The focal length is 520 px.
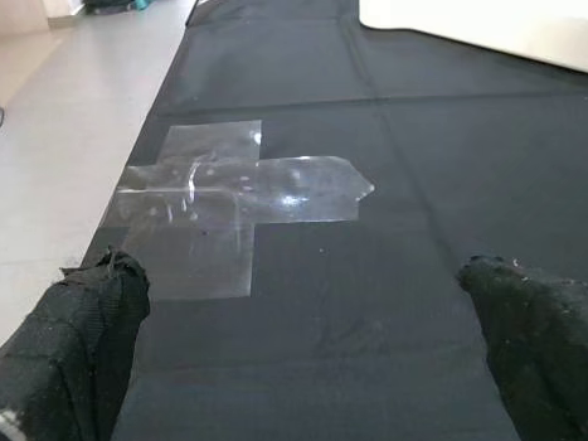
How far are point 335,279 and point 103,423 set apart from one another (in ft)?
0.581

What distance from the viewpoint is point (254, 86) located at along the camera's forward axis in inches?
16.42

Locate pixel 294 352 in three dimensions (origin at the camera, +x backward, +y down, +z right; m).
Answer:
(-0.215, 0.056, 0.000)

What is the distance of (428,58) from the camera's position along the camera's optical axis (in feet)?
1.433

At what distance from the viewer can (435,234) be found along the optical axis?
0.879 feet

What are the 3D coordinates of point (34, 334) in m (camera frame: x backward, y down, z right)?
(-0.068, 0.016, -0.036)

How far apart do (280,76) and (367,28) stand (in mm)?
128

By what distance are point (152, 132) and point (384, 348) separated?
23.7 centimetres

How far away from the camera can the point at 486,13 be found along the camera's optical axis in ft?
1.393

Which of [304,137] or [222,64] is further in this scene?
[222,64]

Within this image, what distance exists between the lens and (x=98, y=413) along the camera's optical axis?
0.075 meters

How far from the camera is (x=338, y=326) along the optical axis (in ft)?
0.736

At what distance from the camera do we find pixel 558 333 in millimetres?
76

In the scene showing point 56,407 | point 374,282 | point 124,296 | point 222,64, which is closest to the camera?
point 56,407

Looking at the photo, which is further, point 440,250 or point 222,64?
point 222,64

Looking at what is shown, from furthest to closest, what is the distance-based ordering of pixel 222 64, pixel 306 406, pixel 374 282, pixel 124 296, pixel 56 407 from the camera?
pixel 222 64
pixel 374 282
pixel 306 406
pixel 124 296
pixel 56 407

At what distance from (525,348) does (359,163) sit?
247mm

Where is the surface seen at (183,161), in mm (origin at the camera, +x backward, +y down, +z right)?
(-329, -38, -73)

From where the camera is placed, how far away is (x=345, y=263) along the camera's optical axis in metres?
0.254

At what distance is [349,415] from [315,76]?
0.999ft

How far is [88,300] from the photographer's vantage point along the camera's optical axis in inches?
2.99

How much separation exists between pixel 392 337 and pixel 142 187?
0.579ft

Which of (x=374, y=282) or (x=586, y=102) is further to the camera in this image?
(x=586, y=102)
